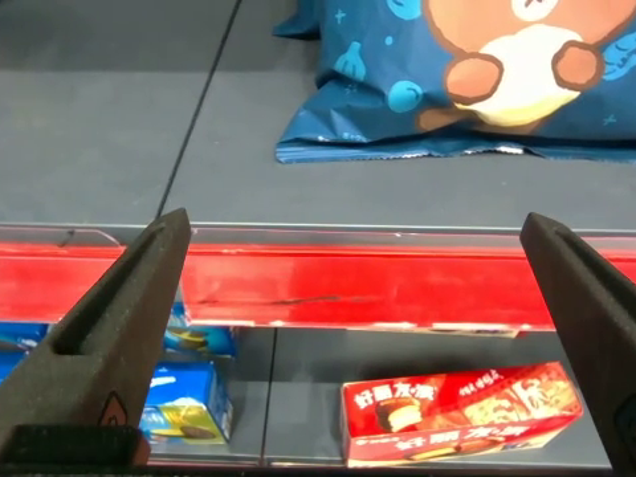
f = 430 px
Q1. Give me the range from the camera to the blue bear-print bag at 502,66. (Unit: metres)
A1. 0.176 metres or so.

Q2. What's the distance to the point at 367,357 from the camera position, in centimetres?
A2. 58.2 centimetres from the camera.

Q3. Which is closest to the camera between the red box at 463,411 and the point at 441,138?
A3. The point at 441,138.

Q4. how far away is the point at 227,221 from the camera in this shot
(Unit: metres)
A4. Somewhere near 0.197 metres.

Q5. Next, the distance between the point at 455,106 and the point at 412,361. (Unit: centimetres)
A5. 45.1 centimetres or so.

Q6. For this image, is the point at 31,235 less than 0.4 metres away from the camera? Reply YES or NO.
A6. YES

